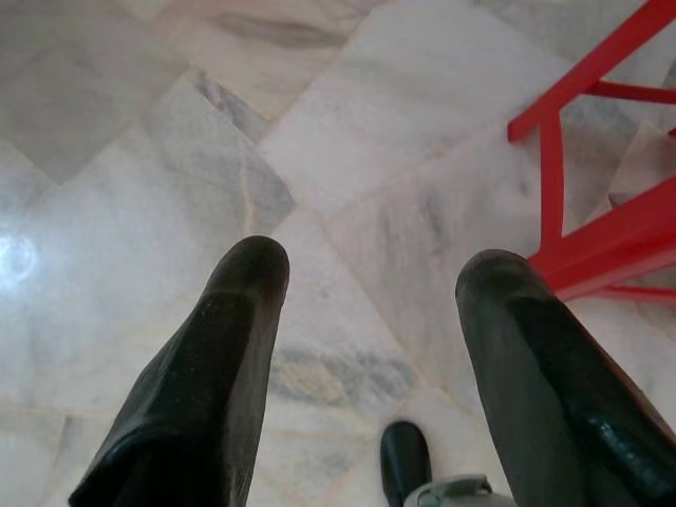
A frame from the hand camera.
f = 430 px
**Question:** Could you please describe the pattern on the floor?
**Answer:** The floor has a marble-like pattern of cloudy grey patches and veins on a pale background.

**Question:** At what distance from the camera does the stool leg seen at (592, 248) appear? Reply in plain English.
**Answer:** Approximately 49.2 centimeters.

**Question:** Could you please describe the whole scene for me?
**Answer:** The camera looks down at a shiny, pale stone floor, with two dark gripper fingers reaching in from the bottom. Part of a red piece of furniture stands on the right, and a small dark rounded object sits at the bottom between the fingers. A bright reflection shows on the floor at the left.

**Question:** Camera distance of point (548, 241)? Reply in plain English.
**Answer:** It's about 58.5 centimeters away.

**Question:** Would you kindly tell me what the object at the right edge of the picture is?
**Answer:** It appears to be the legs and crossbars of a red stool or similar piece of furniture.

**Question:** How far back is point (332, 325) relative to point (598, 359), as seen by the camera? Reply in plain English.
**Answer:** Depth difference is 60.5 centimeters.

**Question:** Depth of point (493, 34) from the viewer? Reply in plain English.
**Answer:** Looks like 83.6 centimeters.

